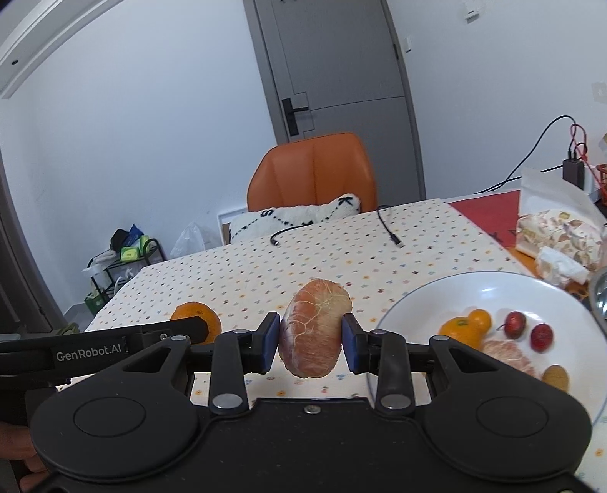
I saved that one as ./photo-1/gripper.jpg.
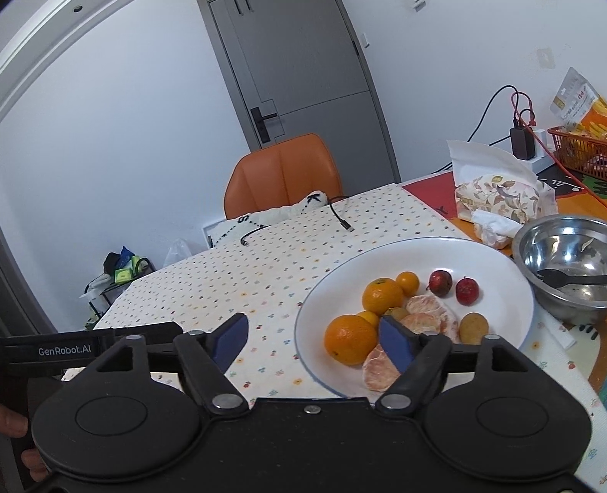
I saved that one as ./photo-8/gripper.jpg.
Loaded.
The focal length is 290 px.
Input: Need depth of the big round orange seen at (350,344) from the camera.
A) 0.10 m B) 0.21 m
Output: B) 0.21 m
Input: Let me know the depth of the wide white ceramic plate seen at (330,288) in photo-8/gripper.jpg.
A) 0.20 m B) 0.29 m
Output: B) 0.29 m
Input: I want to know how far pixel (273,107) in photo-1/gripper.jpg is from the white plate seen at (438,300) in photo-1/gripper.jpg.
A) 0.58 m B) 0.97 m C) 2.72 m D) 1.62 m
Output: D) 1.62 m
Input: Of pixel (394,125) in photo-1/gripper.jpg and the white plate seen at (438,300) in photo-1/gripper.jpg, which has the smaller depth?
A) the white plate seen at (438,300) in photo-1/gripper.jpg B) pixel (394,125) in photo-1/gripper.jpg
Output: A) the white plate seen at (438,300) in photo-1/gripper.jpg
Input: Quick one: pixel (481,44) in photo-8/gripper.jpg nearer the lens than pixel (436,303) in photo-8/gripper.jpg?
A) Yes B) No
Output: B) No
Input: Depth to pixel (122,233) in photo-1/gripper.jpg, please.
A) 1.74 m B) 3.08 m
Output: A) 1.74 m
